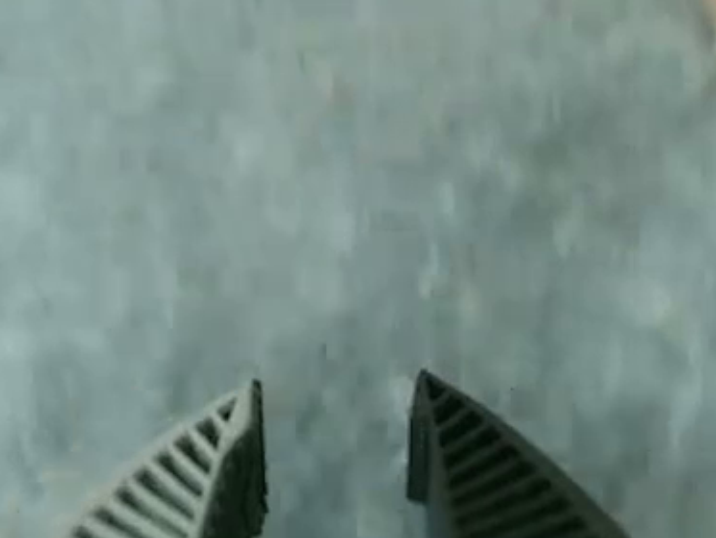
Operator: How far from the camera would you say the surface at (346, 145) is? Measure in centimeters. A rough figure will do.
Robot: 17 centimeters, roughly.
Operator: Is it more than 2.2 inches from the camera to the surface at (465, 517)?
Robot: Yep
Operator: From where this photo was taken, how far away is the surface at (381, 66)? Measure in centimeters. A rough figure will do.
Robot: The surface at (381, 66) sits about 18 centimeters away.
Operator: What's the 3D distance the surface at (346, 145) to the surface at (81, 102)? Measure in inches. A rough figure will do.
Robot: Just about 2 inches.
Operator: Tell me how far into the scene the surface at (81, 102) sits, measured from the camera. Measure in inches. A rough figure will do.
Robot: 7 inches or so.
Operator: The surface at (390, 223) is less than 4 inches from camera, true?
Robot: Nope
